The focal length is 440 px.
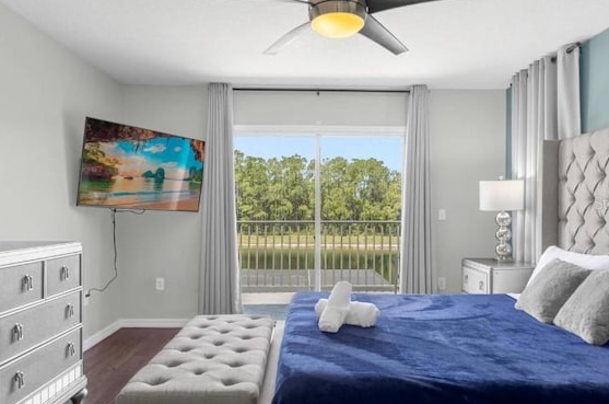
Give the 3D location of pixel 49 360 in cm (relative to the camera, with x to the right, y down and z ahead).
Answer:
(-142, 88, 249)

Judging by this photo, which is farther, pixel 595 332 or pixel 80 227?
pixel 80 227

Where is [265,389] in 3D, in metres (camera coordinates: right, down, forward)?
(-0.19, 0.90, 2.13)

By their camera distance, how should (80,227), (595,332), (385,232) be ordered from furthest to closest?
(385,232), (80,227), (595,332)

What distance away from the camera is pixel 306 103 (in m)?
4.77

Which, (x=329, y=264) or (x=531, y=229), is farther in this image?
(x=329, y=264)

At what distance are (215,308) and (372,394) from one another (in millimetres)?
3199

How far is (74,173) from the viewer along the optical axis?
3.86 m

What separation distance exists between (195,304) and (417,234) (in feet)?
8.14

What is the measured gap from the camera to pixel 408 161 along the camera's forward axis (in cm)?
461

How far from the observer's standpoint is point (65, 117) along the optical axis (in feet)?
12.2

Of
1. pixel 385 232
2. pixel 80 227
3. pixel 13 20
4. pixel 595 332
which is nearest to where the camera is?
pixel 595 332

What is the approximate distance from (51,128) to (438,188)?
3692 millimetres

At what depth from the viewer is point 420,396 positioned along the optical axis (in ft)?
5.28

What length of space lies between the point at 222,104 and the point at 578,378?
12.9ft

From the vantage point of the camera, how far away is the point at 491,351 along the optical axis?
1.94 m

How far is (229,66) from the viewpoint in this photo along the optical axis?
161 inches

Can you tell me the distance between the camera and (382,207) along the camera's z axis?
5163 mm

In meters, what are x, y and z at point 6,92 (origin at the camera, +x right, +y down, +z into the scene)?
(-1.99, -0.73, 3.00)

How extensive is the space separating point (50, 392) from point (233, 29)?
261 cm

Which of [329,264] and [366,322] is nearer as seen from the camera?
[366,322]

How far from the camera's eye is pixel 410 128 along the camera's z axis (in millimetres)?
4629

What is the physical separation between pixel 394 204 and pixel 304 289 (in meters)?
1.48
